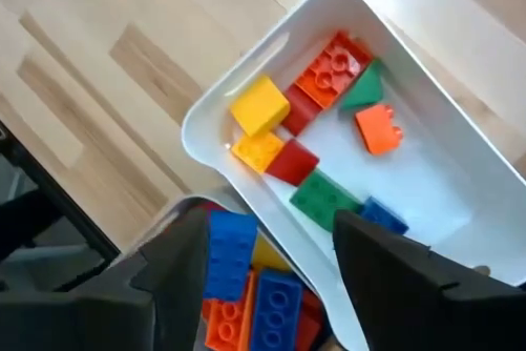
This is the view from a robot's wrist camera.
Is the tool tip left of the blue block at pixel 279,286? yes
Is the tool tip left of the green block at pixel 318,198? yes
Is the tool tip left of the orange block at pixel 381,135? yes
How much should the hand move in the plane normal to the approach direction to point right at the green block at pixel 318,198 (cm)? right: 4.8 centimetres / down: 6.3 centimetres
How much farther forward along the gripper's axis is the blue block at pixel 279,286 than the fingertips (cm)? 11.1 centimetres
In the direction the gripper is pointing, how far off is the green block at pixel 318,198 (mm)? 146 millimetres
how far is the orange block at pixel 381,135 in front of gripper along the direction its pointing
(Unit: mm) 133 millimetres
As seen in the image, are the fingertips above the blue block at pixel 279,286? yes
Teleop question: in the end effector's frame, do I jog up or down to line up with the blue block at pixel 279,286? down
